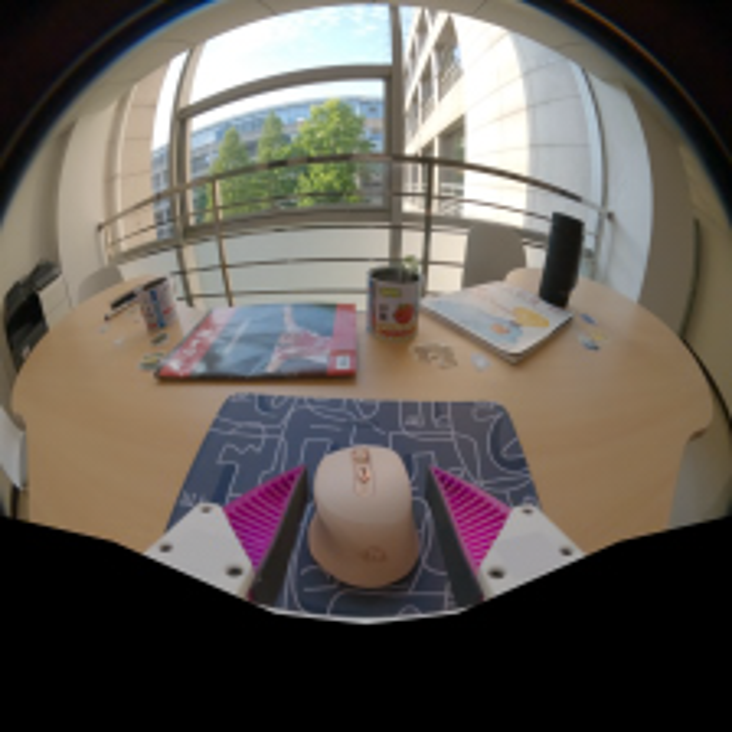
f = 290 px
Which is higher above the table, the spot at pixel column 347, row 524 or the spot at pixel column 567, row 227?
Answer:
spot at pixel column 567, row 227
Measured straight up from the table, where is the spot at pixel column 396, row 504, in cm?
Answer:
5.5
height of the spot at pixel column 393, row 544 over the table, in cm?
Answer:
4.0
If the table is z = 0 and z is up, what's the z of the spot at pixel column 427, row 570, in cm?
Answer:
0.0
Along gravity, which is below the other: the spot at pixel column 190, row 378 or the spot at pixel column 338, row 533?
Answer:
spot at pixel column 190, row 378
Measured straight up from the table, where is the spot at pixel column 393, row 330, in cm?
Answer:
2.0
